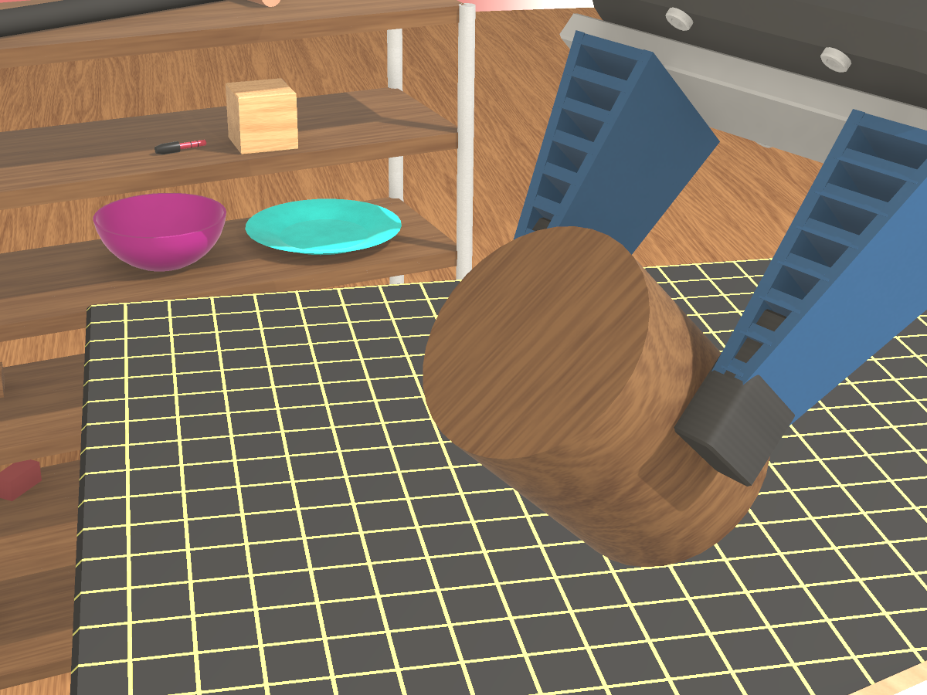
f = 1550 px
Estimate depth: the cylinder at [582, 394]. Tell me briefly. That's 24.1 cm.
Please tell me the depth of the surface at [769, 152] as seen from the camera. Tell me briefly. It's roughly 347.1 cm from the lens.
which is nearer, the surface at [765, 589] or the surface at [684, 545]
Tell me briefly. The surface at [684, 545] is nearer.
